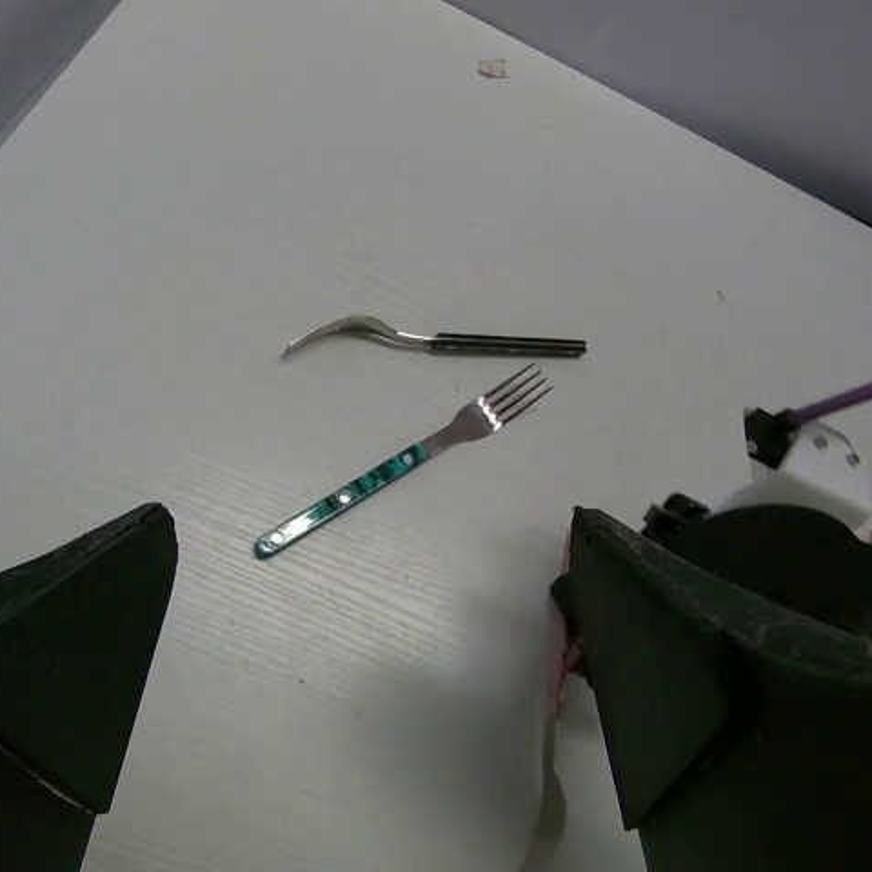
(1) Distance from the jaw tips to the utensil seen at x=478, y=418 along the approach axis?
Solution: approx. 22.3 centimetres
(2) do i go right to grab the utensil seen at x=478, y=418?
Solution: yes
